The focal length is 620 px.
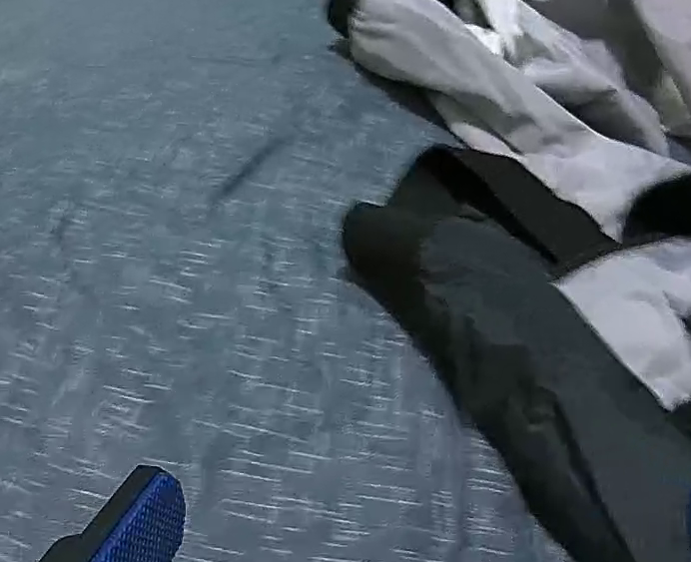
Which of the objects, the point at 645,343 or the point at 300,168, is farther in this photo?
the point at 300,168

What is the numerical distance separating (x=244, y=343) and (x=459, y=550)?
4.55 inches

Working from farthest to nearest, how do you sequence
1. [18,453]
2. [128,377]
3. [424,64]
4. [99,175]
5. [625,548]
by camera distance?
1. [424,64]
2. [99,175]
3. [128,377]
4. [18,453]
5. [625,548]

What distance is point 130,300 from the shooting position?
25.0 cm

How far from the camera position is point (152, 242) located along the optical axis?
27.9 cm

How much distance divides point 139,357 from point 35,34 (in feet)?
1.236

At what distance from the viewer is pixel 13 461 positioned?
0.189m

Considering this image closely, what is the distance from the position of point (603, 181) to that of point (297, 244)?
0.608ft

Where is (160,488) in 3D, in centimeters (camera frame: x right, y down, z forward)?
(-3.5, 3.7, 10.3)

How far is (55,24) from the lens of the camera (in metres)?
0.467

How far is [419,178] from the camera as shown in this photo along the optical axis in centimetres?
32.9

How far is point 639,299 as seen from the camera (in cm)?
24.3

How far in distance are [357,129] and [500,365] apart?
21.9 cm

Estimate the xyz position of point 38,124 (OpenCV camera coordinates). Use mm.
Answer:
(-198, -98, 345)

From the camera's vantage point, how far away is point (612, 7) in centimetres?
42.3

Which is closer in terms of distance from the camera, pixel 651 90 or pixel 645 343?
pixel 645 343

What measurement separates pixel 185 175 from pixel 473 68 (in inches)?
7.58

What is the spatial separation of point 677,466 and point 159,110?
1.142 feet

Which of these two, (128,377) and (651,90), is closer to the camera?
(128,377)

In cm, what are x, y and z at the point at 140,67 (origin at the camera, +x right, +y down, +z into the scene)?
(-15.6, -15.6, 41.6)

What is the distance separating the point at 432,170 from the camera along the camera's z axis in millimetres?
329

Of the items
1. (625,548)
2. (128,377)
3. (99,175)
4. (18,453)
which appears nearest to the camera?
(625,548)

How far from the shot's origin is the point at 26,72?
0.395 meters
